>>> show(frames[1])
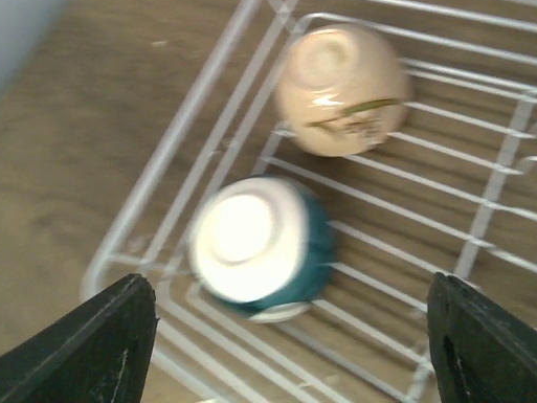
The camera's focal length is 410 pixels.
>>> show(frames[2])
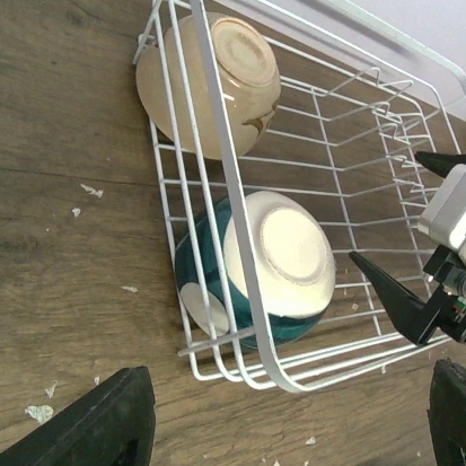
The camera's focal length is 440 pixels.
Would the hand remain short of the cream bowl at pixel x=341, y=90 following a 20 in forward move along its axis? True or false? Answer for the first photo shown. False.
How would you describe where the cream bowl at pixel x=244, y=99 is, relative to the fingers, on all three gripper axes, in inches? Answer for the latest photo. 1.3 in left; 0.9 in up; 10.2 in forward.
